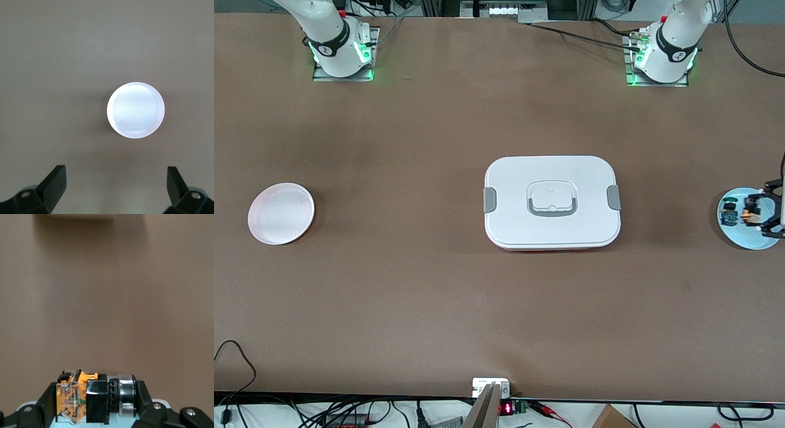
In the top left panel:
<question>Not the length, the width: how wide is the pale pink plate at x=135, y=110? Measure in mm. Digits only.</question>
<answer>187</answer>
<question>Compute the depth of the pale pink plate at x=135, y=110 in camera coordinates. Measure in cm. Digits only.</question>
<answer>56.7</answer>
